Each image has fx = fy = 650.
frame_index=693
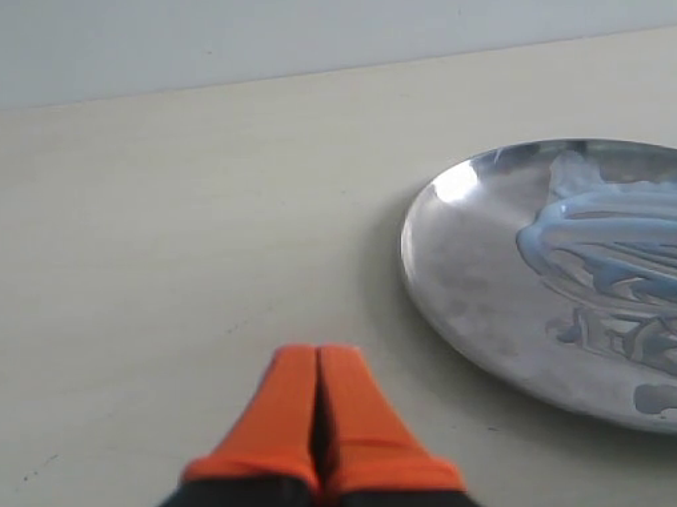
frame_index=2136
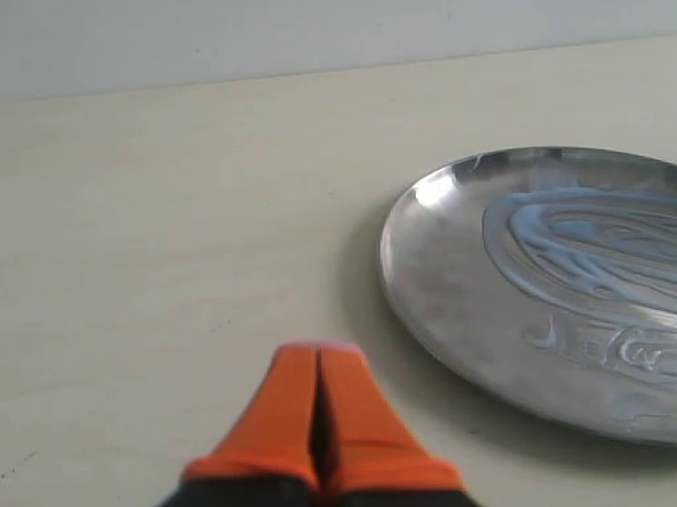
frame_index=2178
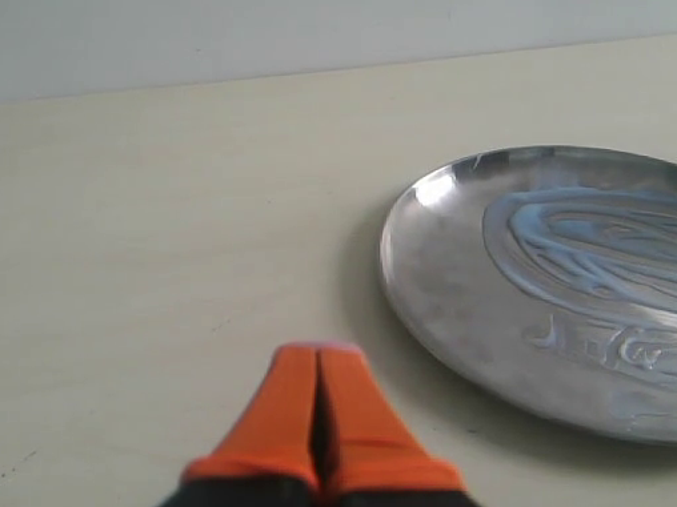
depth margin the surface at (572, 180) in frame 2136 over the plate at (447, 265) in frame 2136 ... 0.06 meters.
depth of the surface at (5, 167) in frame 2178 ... 0.52 meters.
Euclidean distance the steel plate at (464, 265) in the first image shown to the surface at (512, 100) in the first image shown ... 0.24 meters.
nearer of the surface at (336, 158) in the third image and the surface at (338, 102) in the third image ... The surface at (336, 158) in the third image.
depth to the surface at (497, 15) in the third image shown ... 0.65 meters.
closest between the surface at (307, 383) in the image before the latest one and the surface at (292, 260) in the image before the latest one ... The surface at (307, 383) in the image before the latest one.
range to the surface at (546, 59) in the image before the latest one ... 0.65 meters.
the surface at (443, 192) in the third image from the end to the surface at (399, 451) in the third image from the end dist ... 0.37 meters.
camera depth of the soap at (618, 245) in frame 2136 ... 0.42 meters.
